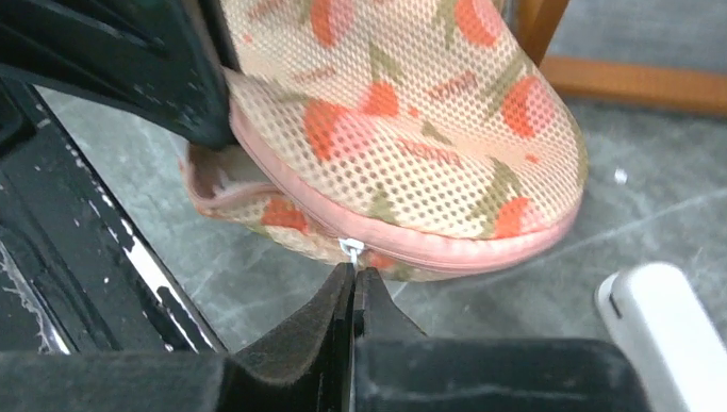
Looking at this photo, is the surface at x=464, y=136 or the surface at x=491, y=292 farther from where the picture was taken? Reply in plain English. The surface at x=491, y=292 is farther.
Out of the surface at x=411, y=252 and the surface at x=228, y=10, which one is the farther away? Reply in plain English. My answer is the surface at x=228, y=10.
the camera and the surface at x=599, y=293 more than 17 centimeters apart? Yes
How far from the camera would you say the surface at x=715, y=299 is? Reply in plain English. The surface at x=715, y=299 sits about 22.8 centimeters away.
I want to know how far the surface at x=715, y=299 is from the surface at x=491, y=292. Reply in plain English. Straight line: 11.5 centimeters.
